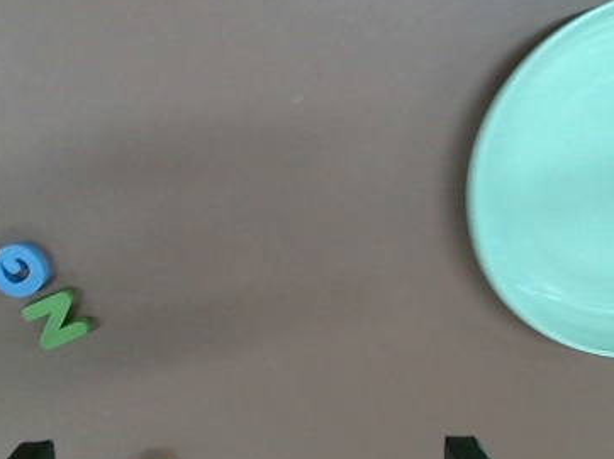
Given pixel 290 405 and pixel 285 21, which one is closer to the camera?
pixel 285 21

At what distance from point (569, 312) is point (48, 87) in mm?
312

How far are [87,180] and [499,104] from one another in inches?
8.76

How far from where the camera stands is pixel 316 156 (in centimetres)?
35.7

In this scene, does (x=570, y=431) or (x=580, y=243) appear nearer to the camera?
(x=580, y=243)

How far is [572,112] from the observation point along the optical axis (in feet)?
1.145

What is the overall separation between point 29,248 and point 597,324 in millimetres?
323

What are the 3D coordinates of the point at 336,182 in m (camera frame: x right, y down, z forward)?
(0.016, -0.026, 0.361)

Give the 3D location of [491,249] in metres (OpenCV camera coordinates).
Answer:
(0.097, 0.011, 0.351)

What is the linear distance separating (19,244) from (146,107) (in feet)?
0.349

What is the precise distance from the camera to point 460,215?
367mm

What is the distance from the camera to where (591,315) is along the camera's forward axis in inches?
14.73

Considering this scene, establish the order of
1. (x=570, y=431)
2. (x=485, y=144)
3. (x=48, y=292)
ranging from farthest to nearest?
(x=570, y=431) > (x=48, y=292) > (x=485, y=144)

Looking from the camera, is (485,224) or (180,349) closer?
(485,224)

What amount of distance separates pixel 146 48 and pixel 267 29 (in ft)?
0.210

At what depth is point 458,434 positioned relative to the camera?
406 mm

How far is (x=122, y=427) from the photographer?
405 millimetres

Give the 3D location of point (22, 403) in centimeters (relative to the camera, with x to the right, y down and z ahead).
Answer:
(-17.4, 10.7, 40.0)

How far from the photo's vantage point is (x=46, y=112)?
349 millimetres

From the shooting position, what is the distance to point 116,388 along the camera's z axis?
39.7 cm

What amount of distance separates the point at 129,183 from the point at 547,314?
24.2cm

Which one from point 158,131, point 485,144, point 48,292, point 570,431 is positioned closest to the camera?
point 485,144

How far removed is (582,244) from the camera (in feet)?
1.211
